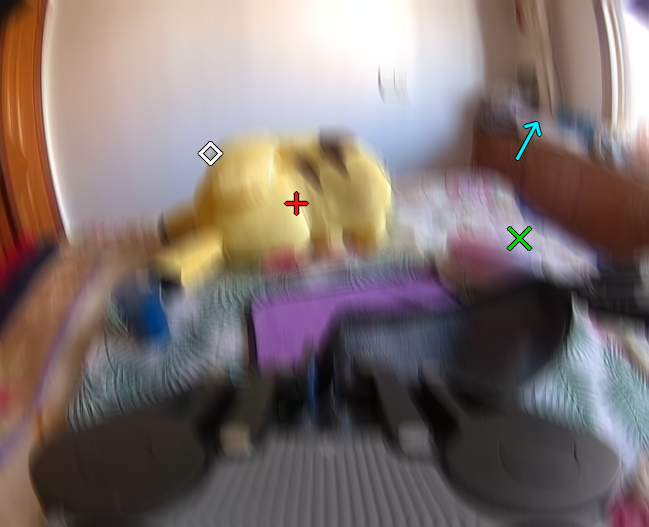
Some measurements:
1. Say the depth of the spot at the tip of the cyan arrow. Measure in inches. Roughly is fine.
About 43 inches.
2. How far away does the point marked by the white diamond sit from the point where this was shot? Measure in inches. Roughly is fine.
Roughly 50 inches from the viewpoint.
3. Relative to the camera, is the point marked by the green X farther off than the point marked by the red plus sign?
No.
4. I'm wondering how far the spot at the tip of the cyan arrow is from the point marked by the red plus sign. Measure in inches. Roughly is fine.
Roughly 57 inches.
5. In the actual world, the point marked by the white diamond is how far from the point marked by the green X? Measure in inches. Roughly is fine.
That's roughly 52 inches.
